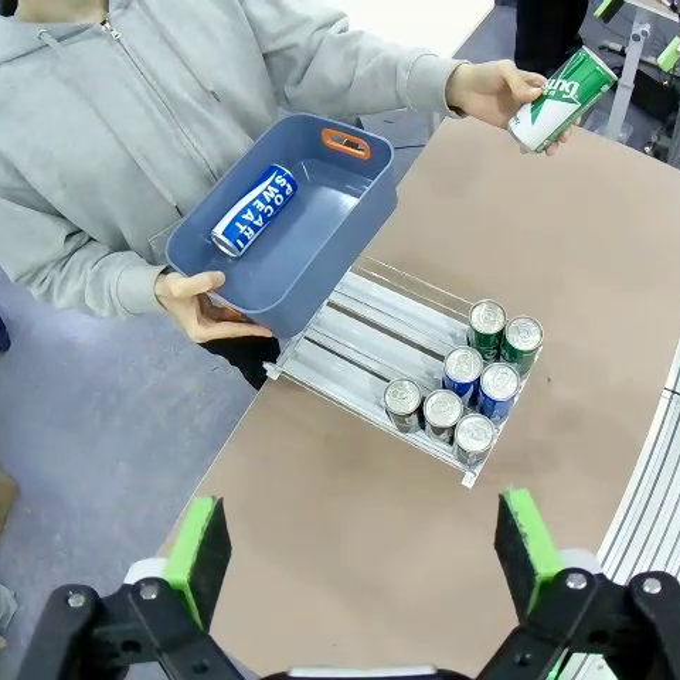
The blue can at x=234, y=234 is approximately 5.1 centimetres in width.
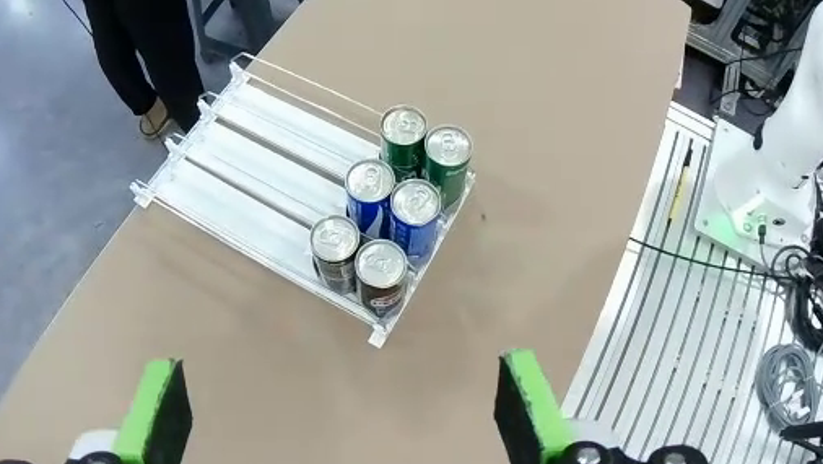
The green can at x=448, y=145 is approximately 4.6 centimetres in width.
